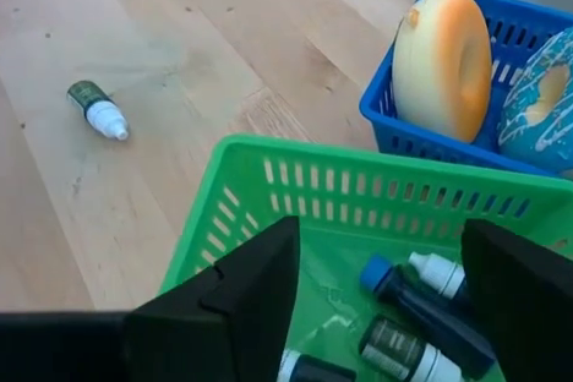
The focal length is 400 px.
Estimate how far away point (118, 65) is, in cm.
27.1
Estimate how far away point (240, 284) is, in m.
0.07
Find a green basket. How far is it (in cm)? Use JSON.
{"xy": [378, 203], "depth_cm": 18.3}
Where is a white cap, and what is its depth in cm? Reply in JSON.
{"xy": [441, 273], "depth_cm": 17.3}
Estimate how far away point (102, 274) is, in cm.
19.4
